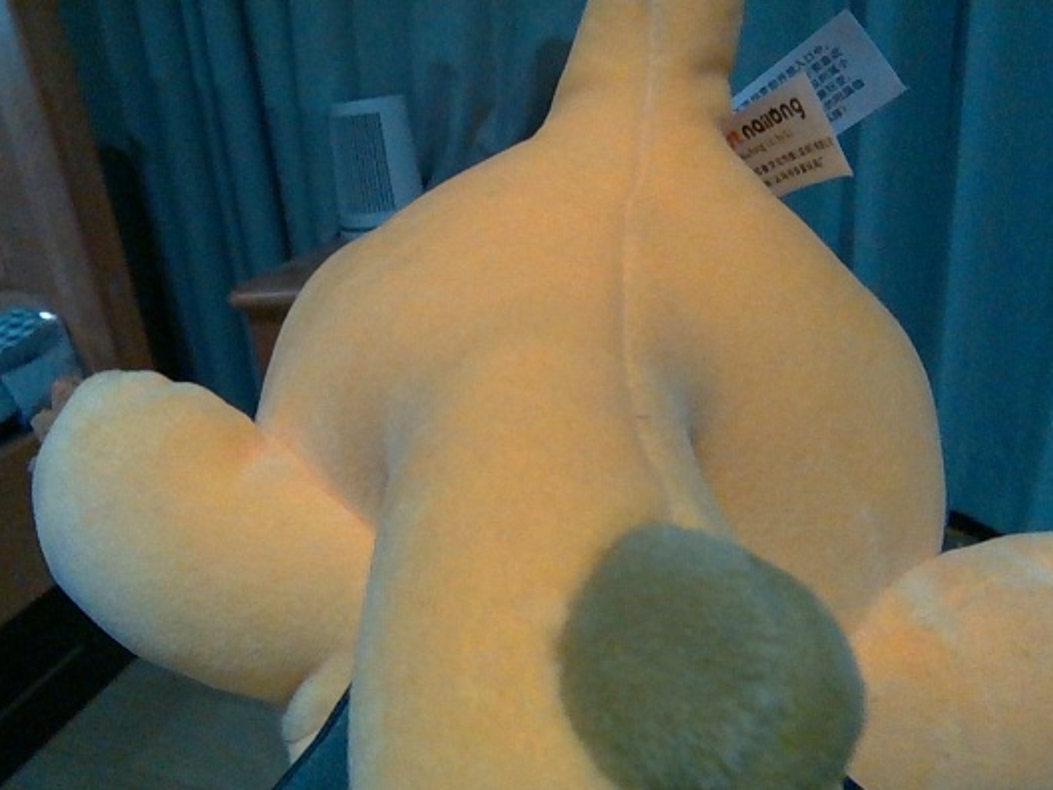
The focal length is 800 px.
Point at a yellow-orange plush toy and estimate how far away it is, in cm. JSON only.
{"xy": [582, 482], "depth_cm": 6.9}
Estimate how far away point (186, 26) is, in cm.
119.7
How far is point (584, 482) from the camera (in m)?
0.07
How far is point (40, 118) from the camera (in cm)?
85.6
